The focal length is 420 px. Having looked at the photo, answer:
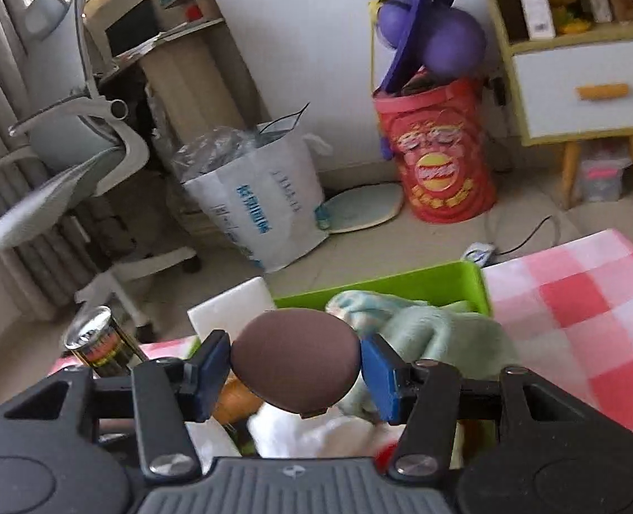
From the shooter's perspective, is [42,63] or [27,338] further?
[27,338]

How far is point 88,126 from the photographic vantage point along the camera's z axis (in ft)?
3.217

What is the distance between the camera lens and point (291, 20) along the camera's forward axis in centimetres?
108.0

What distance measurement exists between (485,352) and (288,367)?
12.9cm

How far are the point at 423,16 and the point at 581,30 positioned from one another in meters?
0.333

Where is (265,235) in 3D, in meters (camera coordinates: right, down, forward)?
(-0.136, -0.058, 1.114)

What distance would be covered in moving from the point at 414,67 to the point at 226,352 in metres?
0.888

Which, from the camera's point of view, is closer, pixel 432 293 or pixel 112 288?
pixel 432 293

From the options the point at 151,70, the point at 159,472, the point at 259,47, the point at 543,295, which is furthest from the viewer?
the point at 259,47

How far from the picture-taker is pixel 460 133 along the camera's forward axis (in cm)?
89.0

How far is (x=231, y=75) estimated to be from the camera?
4.443ft

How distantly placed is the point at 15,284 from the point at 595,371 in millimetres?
1821

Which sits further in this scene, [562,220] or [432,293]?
[562,220]

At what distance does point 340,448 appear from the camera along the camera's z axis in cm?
18.6

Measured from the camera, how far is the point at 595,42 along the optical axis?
58.4cm

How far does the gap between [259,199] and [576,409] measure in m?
1.035

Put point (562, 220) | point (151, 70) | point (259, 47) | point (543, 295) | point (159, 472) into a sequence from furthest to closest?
1. point (259, 47)
2. point (151, 70)
3. point (562, 220)
4. point (543, 295)
5. point (159, 472)

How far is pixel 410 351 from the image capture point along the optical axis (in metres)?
0.214

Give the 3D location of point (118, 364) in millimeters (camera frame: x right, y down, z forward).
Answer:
(-167, 93, 318)

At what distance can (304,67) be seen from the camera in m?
1.170

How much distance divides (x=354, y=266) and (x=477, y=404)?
3.138ft

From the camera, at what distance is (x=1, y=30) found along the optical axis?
1.167 metres

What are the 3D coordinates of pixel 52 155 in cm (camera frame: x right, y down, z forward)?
(-89.7, -34.5, 118.2)
